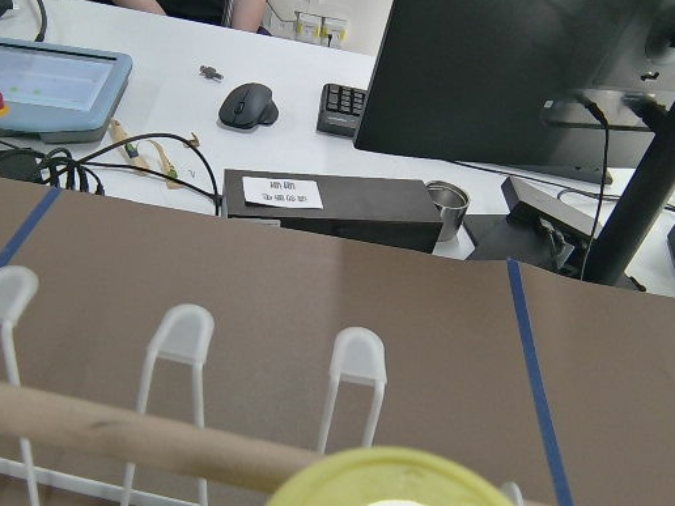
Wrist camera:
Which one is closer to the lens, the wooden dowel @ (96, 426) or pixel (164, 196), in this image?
wooden dowel @ (96, 426)
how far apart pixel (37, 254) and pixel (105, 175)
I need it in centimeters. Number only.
27.5
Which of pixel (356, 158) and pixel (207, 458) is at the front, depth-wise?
pixel (207, 458)
